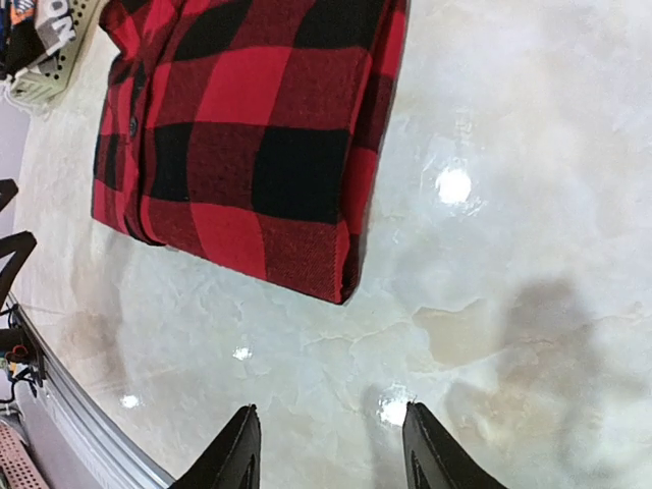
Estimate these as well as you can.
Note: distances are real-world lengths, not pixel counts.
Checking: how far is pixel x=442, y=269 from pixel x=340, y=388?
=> Straight line: 7.7 cm.
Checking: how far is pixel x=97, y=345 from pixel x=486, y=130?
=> Straight line: 36.5 cm.
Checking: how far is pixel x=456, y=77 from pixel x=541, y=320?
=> Straight line: 11.3 cm.
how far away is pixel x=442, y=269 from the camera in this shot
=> 14.2 cm.
